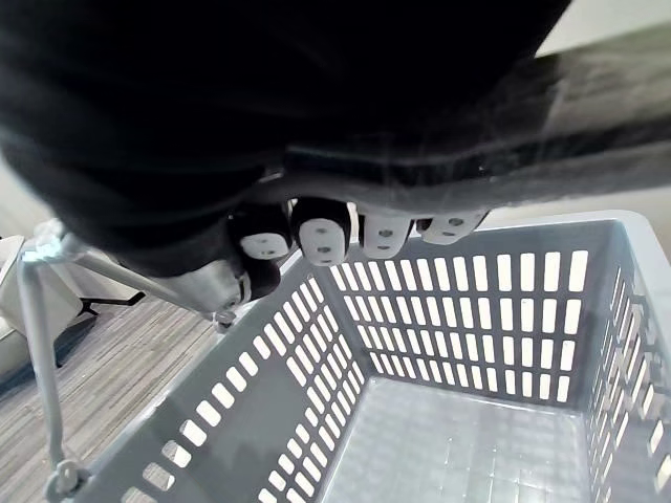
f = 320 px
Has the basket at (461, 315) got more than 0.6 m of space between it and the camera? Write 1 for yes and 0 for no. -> 0
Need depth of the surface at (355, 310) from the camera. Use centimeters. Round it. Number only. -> 34
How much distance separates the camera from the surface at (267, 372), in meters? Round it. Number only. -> 0.27
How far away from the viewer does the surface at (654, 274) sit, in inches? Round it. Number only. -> 6
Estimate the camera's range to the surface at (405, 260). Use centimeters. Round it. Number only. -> 28
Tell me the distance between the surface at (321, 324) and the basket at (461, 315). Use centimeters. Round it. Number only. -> 13
